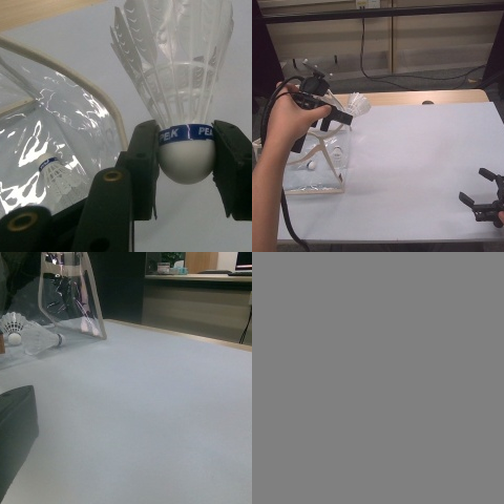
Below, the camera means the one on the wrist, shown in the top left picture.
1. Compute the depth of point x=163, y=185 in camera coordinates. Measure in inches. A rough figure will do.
13 inches
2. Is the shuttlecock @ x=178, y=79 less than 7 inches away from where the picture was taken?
Yes
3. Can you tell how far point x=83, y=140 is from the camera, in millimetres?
343 millimetres
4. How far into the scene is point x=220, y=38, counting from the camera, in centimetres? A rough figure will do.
8 centimetres
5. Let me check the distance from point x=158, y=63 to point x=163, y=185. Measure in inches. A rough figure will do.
11 inches
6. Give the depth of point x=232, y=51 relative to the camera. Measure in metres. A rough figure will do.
0.43 metres
